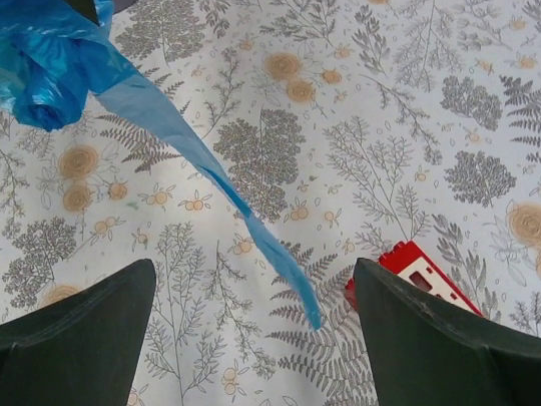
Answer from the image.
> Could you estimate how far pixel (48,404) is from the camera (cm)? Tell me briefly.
I'd say 7.3 centimeters.
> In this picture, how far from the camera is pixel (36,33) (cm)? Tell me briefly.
Somewhere near 14.8 centimeters.
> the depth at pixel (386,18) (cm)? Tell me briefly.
Estimated at 46.9 centimeters.
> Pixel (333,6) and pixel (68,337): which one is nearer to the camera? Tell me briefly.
Pixel (68,337).
